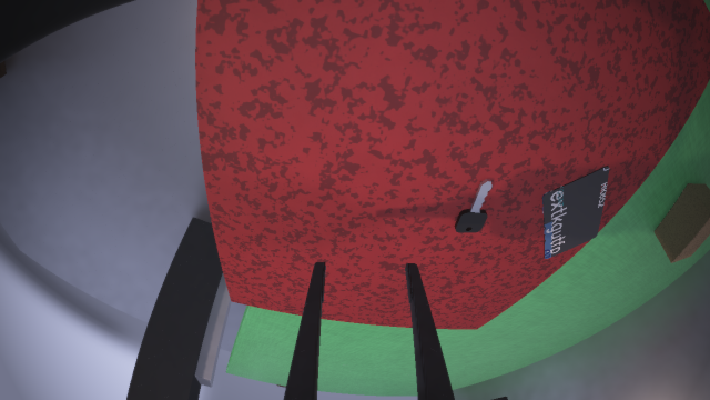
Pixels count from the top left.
3D distance between the card near (574,212) and the key near (474,215) (cm) ... 8.4
measured depth of the key near (474,215) (cm) ... 15.7
distance between the box near (670,222) and the spot at (500,261) (cm) ... 20.6
nearer item, the spot at (171,175) vs the box near (670,222) ... box near (670,222)
depth reading for the card near (574,212) (cm) ... 15.7
camera-to-spot at (371,263) distance (cm) ... 20.0
the spot at (220,30) depth from viewpoint (cm) ... 9.0
